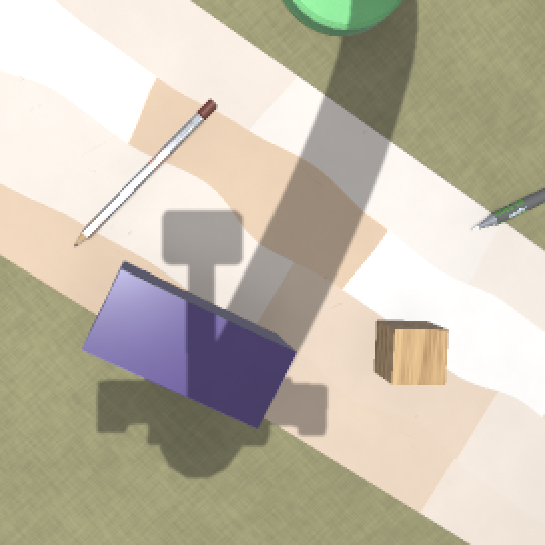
### What is the distance between the camera and the pencil at pixel (147, 171)?
0.460 meters

### Distance, the pen at pixel (543, 195) to the pencil at pixel (147, 171)?
0.273 meters

### Based on this photo, what's the distance between the block at pixel (189, 345) and the cube at pixel (411, 351)?
0.149 meters

